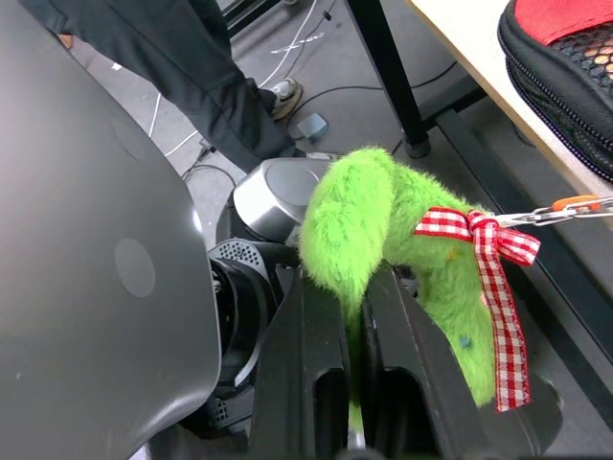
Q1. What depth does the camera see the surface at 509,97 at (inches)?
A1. 9.6 inches.

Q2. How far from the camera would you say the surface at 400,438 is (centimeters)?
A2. 6.5 centimeters.

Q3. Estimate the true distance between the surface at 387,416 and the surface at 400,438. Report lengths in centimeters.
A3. 0.4 centimeters.

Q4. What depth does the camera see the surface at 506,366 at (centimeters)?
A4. 11.3 centimeters.

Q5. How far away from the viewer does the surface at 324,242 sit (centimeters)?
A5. 7.5 centimeters.

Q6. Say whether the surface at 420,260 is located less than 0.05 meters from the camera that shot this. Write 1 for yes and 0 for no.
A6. 0

